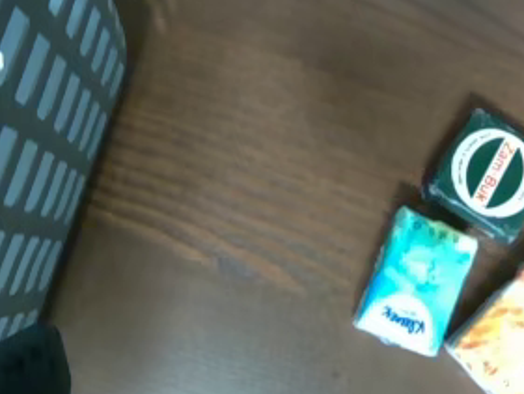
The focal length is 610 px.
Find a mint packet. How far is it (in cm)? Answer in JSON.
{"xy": [427, 254], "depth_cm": 35.8}
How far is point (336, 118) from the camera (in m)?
0.403
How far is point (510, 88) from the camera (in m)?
0.421
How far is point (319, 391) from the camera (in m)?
0.364
